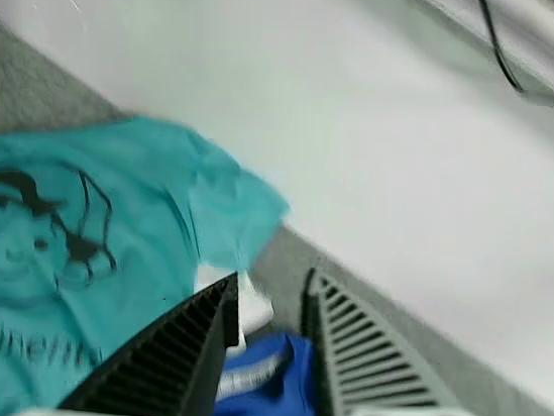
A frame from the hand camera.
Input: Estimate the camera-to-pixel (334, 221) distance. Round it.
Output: Maybe 42 cm.
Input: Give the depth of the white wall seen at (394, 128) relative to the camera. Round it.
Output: It's about 37 cm away.
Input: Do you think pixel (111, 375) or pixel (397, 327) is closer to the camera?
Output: Pixel (111, 375) is the nearer one.
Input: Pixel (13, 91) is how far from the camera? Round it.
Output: About 41 cm.
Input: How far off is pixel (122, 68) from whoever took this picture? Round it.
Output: Maybe 42 cm.
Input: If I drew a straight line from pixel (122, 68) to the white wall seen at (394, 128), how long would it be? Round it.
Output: Looks like 25 cm.
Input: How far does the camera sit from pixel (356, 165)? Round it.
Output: About 39 cm.
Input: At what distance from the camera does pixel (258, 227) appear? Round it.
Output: Its depth is about 41 cm.
